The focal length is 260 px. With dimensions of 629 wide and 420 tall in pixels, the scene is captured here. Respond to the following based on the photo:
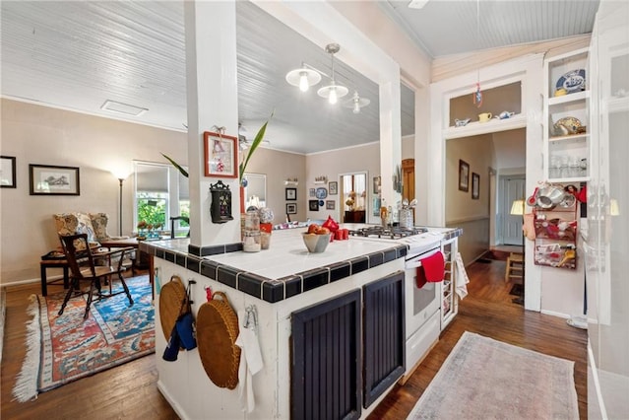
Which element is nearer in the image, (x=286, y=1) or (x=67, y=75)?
(x=286, y=1)

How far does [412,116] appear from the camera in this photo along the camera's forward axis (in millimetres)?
5118

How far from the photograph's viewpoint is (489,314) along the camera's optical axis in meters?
2.79

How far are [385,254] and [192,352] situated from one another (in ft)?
3.68

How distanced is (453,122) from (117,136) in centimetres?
581

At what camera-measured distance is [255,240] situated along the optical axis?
1.43 metres

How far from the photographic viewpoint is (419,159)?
3588mm

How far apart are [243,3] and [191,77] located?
1.33 meters

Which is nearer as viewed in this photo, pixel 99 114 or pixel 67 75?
pixel 67 75

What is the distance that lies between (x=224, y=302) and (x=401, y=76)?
3182 millimetres

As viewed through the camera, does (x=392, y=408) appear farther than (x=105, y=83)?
No

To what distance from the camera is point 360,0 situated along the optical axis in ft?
7.58

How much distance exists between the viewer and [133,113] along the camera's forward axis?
470 centimetres

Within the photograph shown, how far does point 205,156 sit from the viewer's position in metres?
1.32

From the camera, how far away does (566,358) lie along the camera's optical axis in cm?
200

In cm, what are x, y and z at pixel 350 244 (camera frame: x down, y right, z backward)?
(22, 24, -170)

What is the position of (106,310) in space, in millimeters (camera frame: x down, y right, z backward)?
(1174, -2442, -3056)

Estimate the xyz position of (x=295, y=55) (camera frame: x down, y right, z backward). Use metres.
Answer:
(-1.73, -0.21, -2.92)

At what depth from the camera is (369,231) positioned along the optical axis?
89.7 inches

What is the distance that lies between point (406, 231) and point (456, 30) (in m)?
2.30

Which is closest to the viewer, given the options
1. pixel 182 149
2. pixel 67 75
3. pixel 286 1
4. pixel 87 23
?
pixel 286 1

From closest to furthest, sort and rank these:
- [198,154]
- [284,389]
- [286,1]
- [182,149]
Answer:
[284,389] < [198,154] < [286,1] < [182,149]

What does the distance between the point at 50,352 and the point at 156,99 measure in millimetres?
3451
